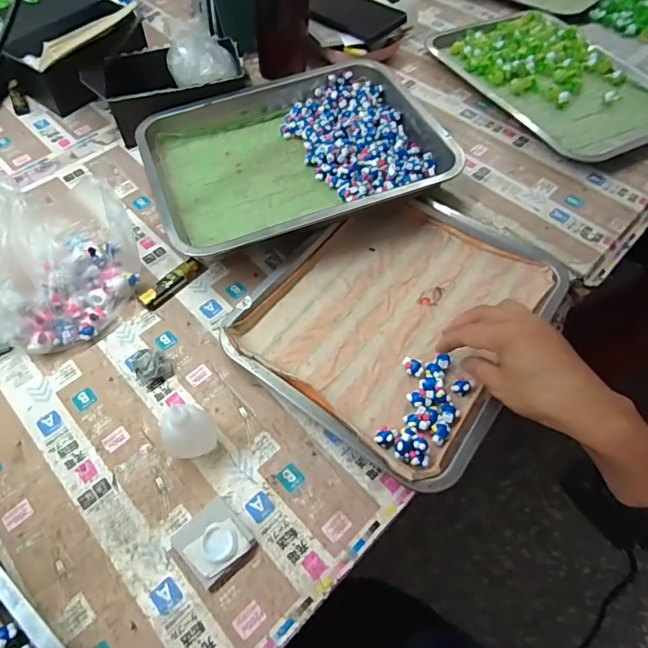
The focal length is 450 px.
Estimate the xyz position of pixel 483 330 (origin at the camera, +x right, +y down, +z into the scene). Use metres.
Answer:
(0.129, 0.005, 0.381)

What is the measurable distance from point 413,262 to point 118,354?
1.115 feet

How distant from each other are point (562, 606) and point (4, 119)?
1.30m

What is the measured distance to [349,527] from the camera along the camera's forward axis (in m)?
0.37

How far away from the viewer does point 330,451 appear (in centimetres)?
40.4

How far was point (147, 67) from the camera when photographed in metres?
0.58

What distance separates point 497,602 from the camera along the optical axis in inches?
36.59

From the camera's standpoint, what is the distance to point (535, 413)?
1.144 feet

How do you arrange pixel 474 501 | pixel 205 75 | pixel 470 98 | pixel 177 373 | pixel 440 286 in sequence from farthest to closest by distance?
pixel 474 501 → pixel 470 98 → pixel 205 75 → pixel 440 286 → pixel 177 373

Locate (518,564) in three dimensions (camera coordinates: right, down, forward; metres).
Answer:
(0.397, 0.498, 0.961)

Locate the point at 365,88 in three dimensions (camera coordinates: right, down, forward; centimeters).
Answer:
(5.3, -31.7, 61.0)

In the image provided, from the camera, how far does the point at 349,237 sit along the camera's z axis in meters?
0.54

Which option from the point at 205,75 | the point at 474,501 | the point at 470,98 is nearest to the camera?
the point at 205,75

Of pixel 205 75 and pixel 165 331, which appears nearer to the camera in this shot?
pixel 165 331

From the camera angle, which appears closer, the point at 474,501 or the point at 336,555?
the point at 336,555

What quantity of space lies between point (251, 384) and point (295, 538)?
0.471 ft

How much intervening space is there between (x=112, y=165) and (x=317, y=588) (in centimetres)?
55.3

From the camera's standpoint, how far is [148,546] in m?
0.35

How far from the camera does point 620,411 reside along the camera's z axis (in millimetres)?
328

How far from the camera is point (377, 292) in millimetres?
504

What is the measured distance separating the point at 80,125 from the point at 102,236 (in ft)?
0.83

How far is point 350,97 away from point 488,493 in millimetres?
880

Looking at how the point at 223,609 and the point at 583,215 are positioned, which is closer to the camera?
the point at 223,609
